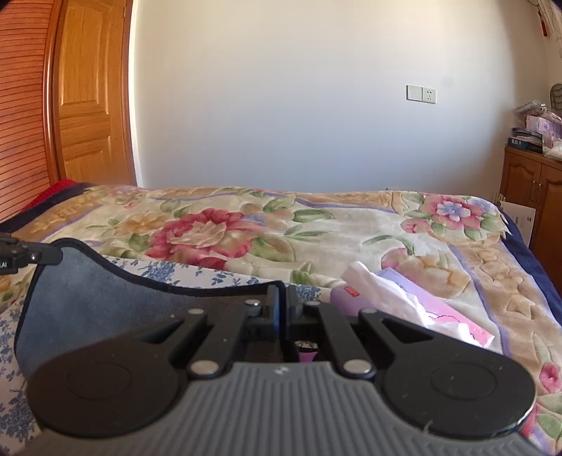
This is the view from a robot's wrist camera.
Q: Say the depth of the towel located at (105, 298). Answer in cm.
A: The depth is 17.6 cm.
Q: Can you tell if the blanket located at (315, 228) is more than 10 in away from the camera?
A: yes
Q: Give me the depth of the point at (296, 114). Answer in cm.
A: It's 132.7 cm away.
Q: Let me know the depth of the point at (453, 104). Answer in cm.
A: The depth is 105.4 cm.
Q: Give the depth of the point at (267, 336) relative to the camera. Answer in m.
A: About 0.090 m from the camera.
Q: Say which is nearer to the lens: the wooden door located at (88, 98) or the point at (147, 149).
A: Going with the wooden door located at (88, 98).
